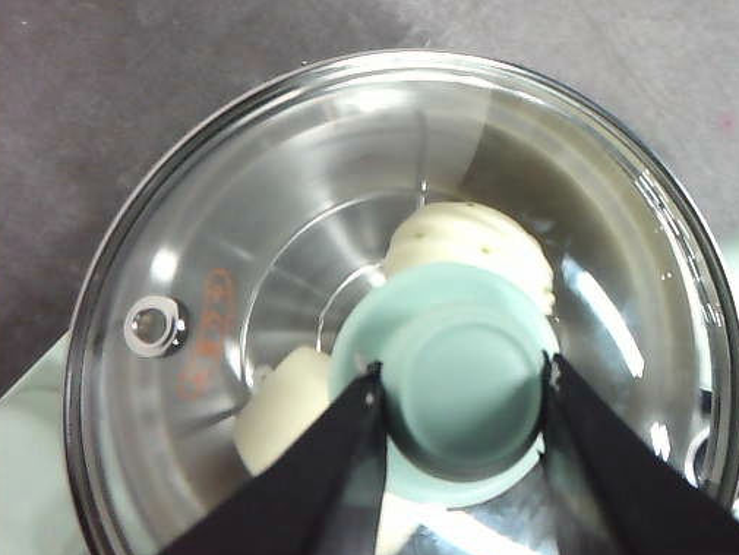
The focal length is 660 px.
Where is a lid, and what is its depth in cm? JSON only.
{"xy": [237, 261], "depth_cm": 17.7}
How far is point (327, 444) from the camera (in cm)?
9.0
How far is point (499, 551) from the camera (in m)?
0.189
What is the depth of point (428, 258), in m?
0.191
